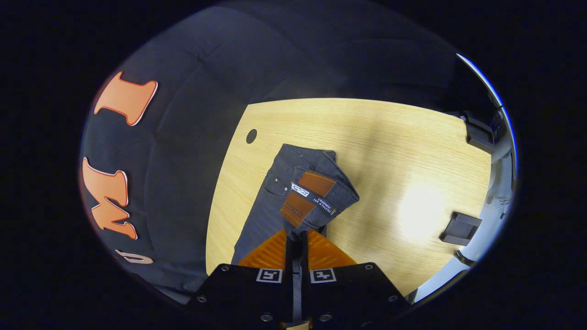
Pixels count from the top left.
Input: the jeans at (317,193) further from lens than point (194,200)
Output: No.
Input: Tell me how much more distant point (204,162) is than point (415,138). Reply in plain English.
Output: 25.5cm.
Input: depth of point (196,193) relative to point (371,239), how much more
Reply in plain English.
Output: Around 24.9cm, I think.
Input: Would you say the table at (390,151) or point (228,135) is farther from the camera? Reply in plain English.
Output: Point (228,135) is deeper.
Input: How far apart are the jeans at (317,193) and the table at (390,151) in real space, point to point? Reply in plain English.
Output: 18.6cm
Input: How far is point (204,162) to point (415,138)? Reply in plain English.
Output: Approximately 59.5cm.
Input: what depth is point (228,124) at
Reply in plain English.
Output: Close to 46.7cm.
